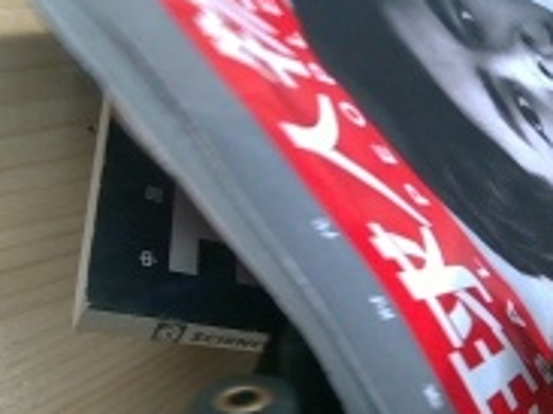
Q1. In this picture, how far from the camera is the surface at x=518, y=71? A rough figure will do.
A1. 8 inches

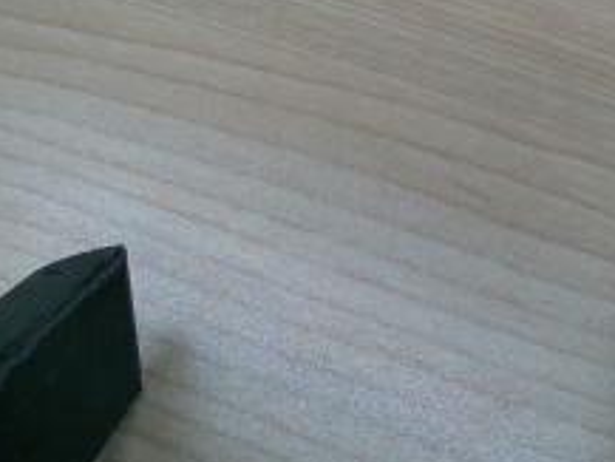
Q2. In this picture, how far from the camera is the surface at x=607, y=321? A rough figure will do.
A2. 4 inches

